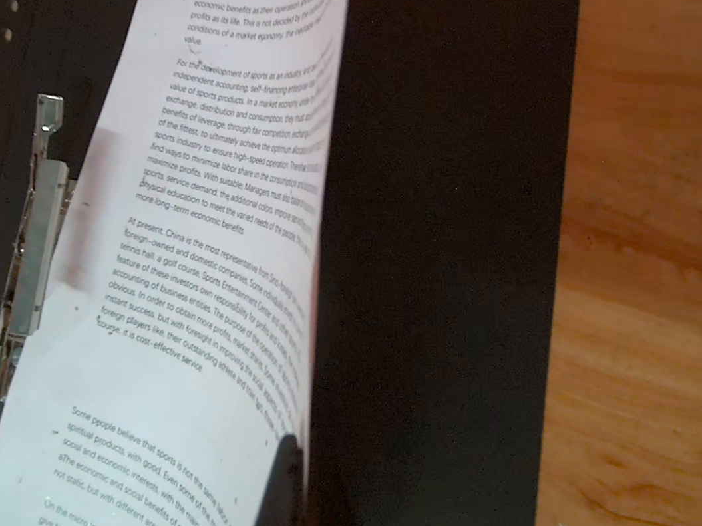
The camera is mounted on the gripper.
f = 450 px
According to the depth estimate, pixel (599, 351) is 18 cm from the camera.
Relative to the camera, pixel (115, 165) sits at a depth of 20 cm.
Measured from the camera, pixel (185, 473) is 19 cm away.
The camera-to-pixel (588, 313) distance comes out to 18 cm.
